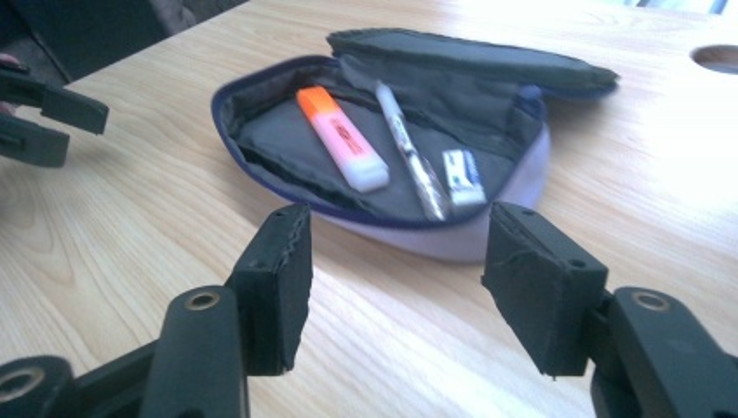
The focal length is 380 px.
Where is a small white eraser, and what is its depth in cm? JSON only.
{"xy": [463, 171], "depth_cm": 21.5}
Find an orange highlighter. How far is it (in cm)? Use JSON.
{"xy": [342, 136], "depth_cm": 24.7}
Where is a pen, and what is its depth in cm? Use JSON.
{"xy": [415, 162], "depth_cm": 23.0}
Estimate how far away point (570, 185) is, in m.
0.221
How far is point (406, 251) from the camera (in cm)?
20.5
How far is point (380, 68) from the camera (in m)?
0.295
